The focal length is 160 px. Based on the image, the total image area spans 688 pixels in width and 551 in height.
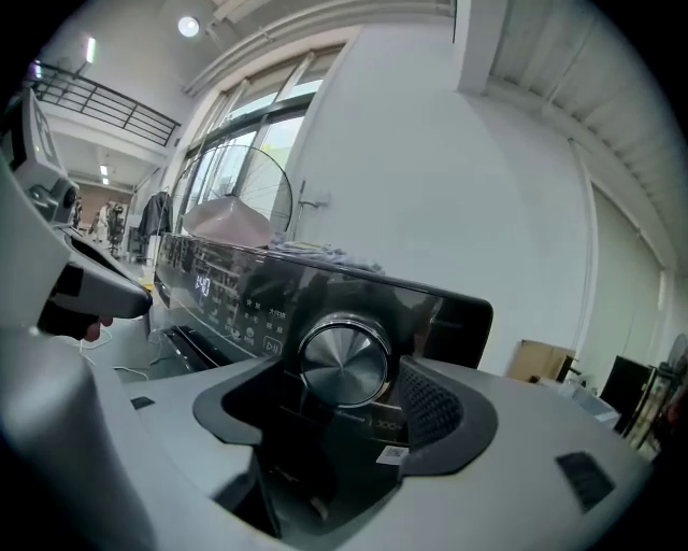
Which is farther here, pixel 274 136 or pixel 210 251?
pixel 274 136

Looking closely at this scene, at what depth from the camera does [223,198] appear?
253 millimetres

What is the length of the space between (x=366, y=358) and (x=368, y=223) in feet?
2.775

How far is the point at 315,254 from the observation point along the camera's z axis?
26.4 cm

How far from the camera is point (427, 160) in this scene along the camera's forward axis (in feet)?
2.489

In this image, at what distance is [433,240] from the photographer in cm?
76.8

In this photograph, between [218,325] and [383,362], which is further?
[218,325]

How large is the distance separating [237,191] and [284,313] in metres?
1.924

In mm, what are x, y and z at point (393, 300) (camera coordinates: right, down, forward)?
(35, 17, 107)

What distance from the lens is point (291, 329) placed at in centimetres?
12.0

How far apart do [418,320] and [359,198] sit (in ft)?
2.942

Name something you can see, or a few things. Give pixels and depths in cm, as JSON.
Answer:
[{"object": "dial", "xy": [345, 361], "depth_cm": 9.4}]

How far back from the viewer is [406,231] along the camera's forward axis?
805 millimetres

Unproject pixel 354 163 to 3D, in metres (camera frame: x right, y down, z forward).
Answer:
(0.071, -0.681, 0.870)

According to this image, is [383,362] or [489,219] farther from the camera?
[489,219]

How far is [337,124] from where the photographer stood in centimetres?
89.2

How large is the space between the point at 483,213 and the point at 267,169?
1.804 meters

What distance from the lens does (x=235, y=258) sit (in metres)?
0.140
